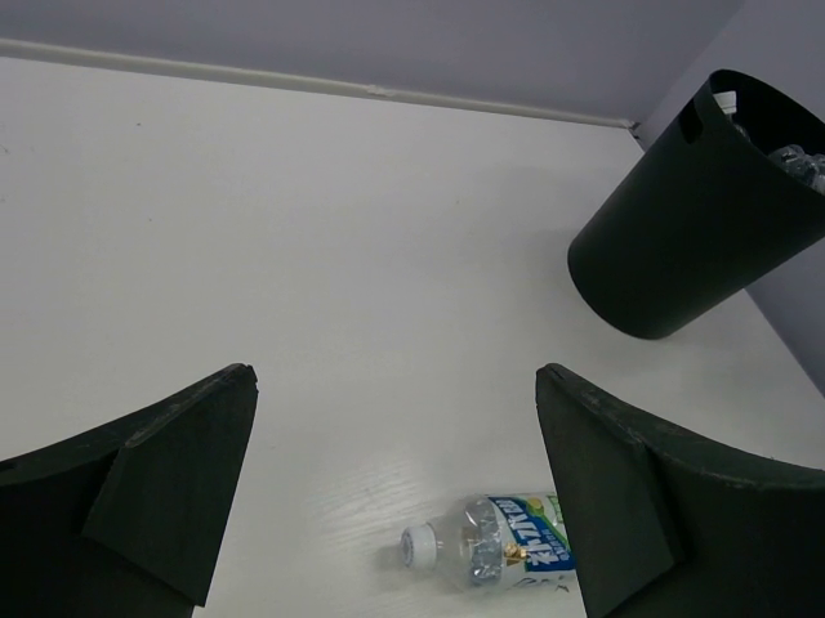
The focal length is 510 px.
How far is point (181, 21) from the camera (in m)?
0.58
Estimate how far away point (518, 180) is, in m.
0.71
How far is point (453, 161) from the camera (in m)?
0.68
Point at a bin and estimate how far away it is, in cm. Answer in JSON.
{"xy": [705, 215], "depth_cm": 48.3}
